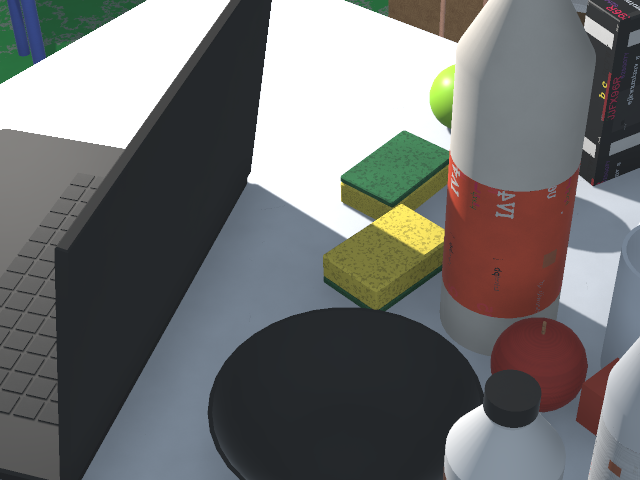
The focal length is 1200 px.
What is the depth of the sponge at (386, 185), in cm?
107.3
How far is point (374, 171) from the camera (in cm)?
100.7
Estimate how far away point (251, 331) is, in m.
0.907
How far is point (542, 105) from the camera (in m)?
0.737
